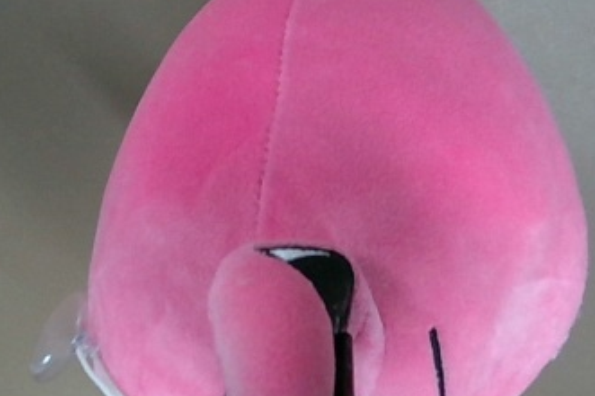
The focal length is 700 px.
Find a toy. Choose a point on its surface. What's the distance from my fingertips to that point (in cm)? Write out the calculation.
Where the fingertips would meet: at (298, 369), depth ≈ 16.4 cm
Toy: at (342, 117), depth ≈ 19.9 cm
Forward = object depth - fingertip depth = 19.9 - 16.4 = 3.5 cm
Right of the fingertips ≈ 1.0 cm
Down from the fingertips ≈ -5.9 cm
Distance = √(forward² + right² + down²) = √(3.5² + 1.0² + (-5.9)²) = 6.9 cm
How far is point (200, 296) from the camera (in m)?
0.196
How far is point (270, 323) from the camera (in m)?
0.136
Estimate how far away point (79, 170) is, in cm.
48.1
